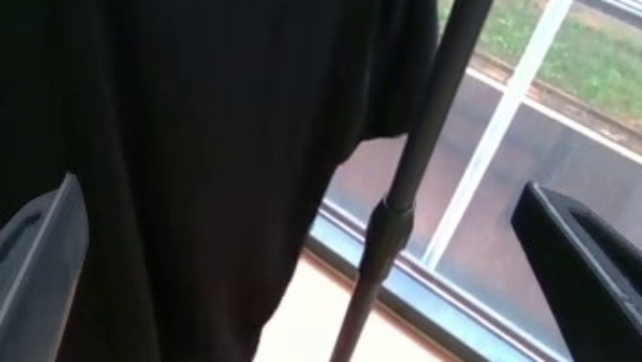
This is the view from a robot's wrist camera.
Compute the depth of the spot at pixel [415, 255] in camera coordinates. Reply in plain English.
The range from the camera to the spot at pixel [415, 255] is 1.4 meters.
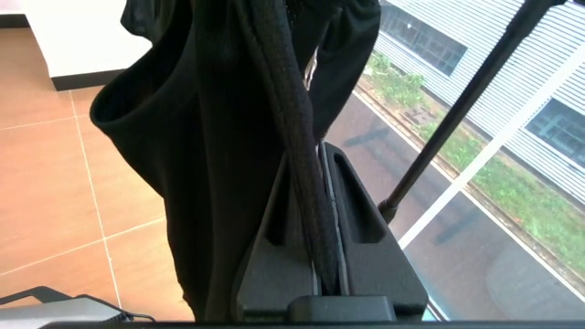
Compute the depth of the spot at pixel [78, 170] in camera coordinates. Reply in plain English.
The range from the camera to the spot at pixel [78, 170] is 1.4 meters.
